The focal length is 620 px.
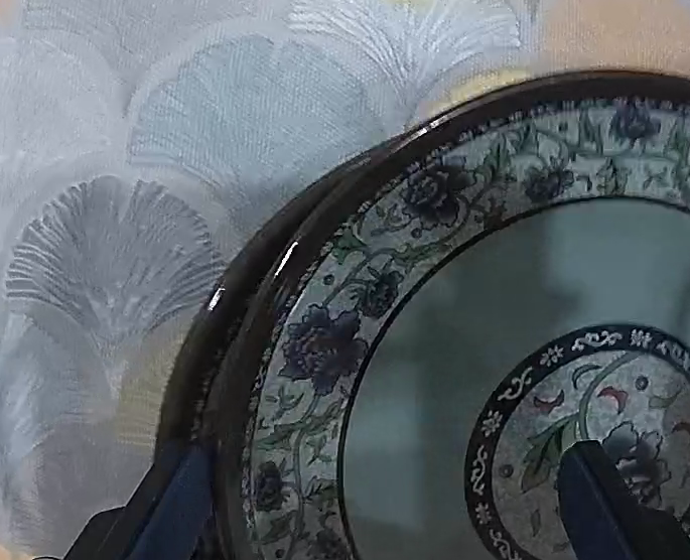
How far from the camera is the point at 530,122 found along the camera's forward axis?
111 millimetres

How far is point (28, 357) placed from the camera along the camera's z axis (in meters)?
0.115

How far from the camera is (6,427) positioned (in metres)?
0.116

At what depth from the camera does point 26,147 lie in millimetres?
111

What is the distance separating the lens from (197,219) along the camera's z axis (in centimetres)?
11.7

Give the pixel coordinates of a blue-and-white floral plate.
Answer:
(438, 343)

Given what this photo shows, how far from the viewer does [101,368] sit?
0.383 feet

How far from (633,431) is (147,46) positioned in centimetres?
13.3

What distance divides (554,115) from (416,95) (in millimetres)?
28

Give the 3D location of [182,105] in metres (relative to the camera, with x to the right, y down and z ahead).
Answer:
(-0.032, -0.034, 0.114)

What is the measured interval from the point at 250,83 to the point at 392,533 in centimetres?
9.6

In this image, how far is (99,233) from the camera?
0.376ft

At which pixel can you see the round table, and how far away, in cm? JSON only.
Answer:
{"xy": [35, 122], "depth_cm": 11.1}

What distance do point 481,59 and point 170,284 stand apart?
77 mm

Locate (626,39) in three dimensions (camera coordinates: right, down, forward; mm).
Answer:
(63, -55, 122)

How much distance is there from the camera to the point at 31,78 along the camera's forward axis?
11.0 centimetres
